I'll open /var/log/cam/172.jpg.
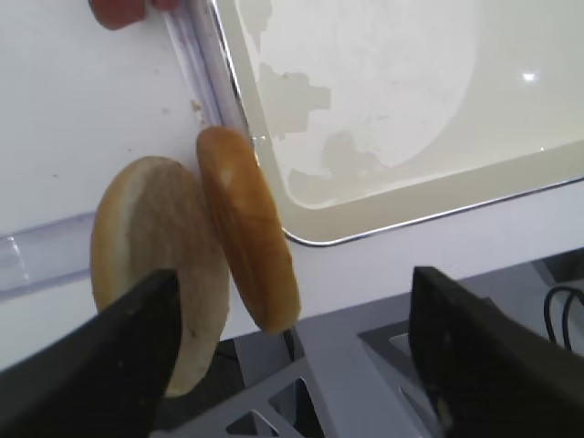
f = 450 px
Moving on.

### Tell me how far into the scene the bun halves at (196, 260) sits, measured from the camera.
19.5 centimeters

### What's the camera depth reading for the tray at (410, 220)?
22.8 centimeters

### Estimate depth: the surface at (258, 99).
21.8 centimeters

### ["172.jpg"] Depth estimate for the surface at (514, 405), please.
6.9 centimeters

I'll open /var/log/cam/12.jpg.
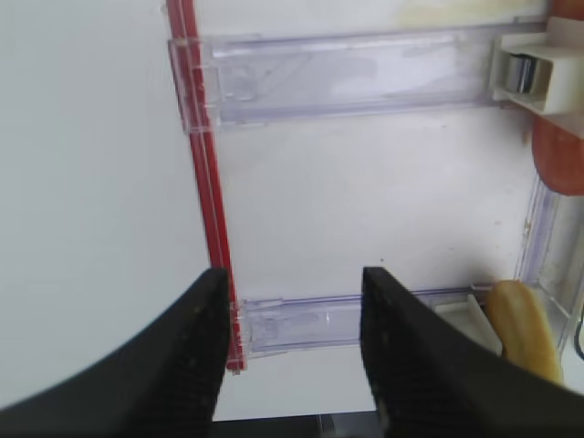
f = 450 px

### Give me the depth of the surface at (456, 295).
25.0 centimeters

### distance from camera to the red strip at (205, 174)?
21.2 centimeters

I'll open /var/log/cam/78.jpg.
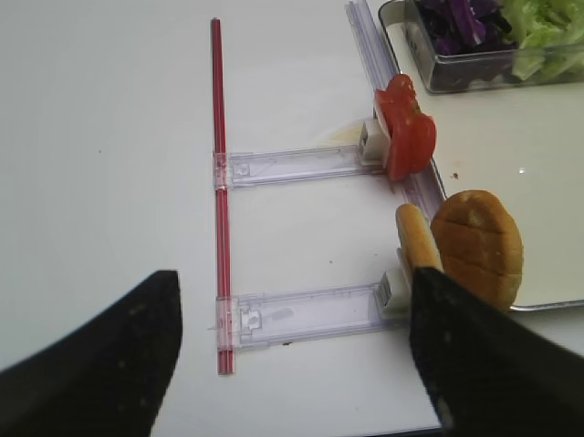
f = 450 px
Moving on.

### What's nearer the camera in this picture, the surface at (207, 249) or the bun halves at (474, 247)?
the bun halves at (474, 247)

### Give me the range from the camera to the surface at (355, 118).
44.0 centimeters

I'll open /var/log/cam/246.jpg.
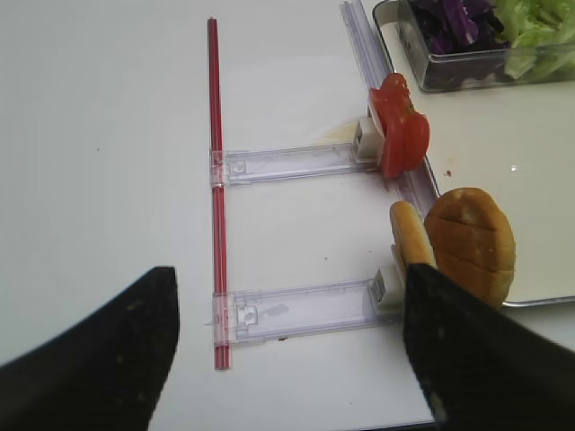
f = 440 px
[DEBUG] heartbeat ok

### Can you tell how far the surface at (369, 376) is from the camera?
30.9 centimeters

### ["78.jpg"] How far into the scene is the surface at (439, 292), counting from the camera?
10.0 centimeters

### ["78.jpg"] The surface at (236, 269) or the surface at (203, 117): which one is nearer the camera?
the surface at (236, 269)

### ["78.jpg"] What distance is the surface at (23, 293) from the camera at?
34.7 centimeters

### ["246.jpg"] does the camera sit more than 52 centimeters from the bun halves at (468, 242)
no

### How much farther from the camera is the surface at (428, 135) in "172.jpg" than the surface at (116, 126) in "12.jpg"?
3.9 centimeters

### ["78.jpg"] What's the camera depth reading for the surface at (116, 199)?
39.2 centimeters

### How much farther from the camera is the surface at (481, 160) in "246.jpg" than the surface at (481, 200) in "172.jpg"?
17.7 centimeters

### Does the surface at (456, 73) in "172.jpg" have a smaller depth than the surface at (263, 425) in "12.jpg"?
yes

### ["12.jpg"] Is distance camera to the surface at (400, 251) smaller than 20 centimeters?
no

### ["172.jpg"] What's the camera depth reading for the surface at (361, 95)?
22.6 centimeters

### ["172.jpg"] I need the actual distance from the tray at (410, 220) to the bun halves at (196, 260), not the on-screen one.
10.9 centimeters

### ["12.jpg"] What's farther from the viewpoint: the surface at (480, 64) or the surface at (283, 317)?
the surface at (283, 317)

